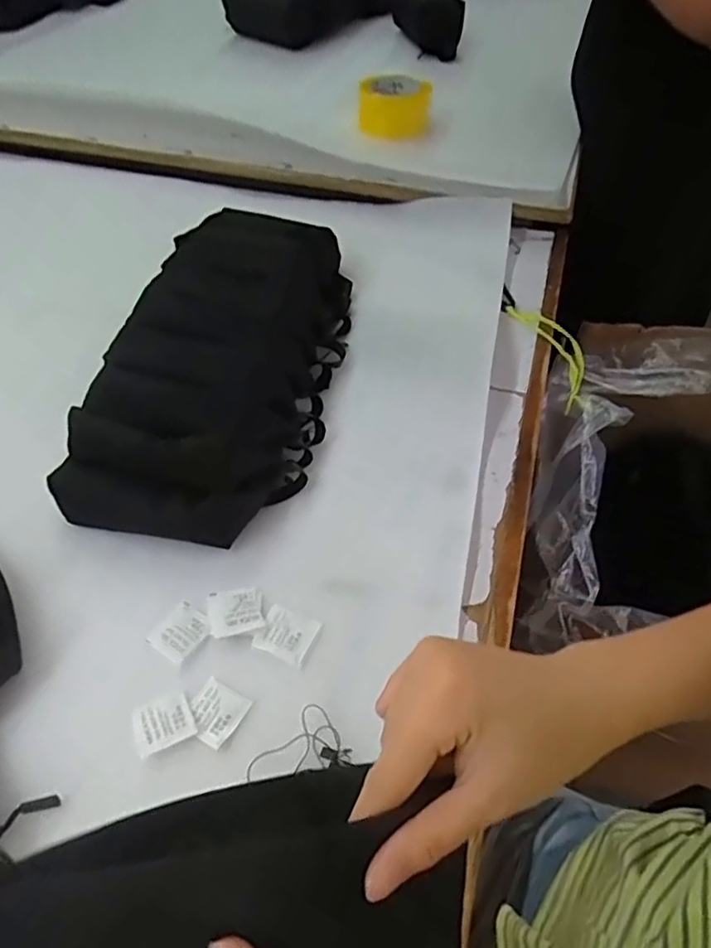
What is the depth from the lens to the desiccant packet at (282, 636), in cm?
48.5
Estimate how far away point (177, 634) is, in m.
0.48
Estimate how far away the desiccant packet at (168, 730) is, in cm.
44.1
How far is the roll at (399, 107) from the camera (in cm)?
96.8
